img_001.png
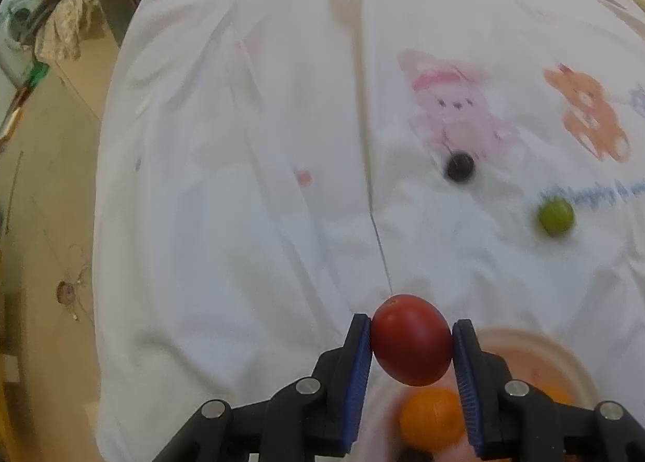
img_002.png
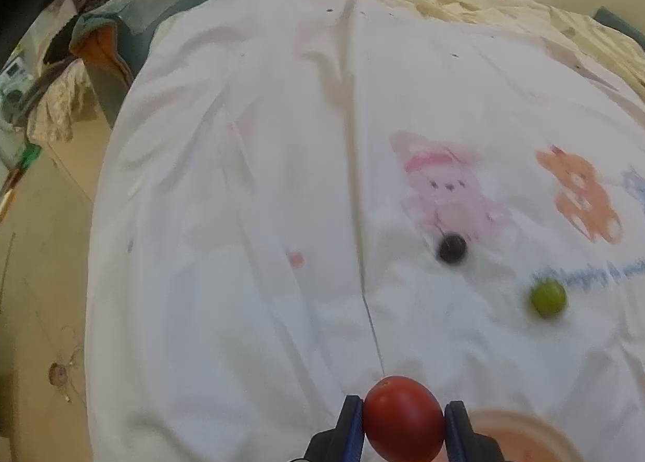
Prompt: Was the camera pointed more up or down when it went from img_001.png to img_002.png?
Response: Up.

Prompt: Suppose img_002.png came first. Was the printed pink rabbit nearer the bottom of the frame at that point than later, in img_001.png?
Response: Yes.

